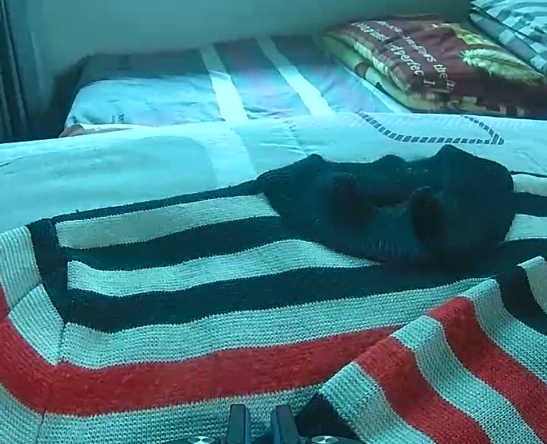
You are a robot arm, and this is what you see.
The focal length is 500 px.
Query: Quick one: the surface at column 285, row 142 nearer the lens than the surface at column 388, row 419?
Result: no
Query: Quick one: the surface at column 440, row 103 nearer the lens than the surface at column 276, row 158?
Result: no
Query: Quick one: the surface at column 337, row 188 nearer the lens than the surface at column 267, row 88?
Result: yes
